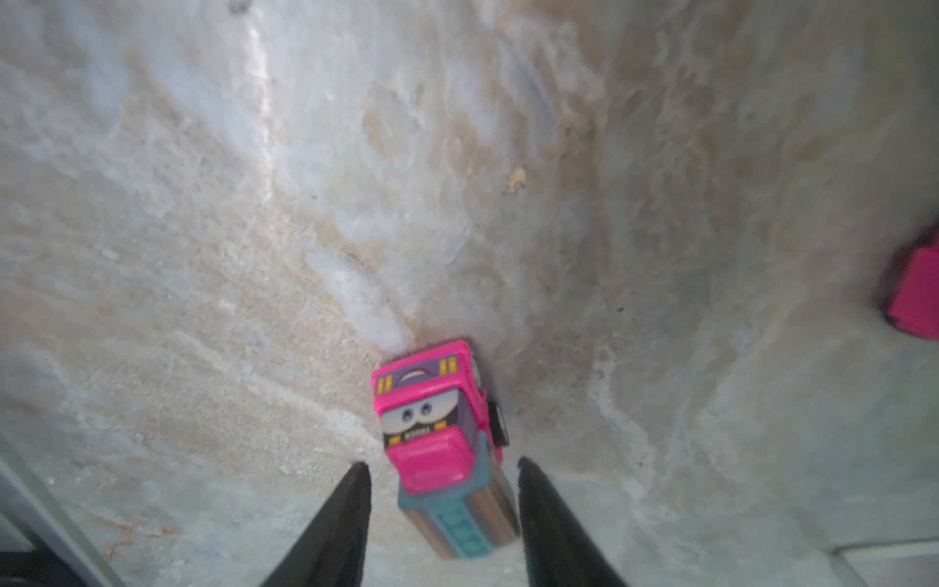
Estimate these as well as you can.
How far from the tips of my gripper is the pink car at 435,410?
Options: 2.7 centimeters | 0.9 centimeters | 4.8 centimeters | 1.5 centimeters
2.7 centimeters

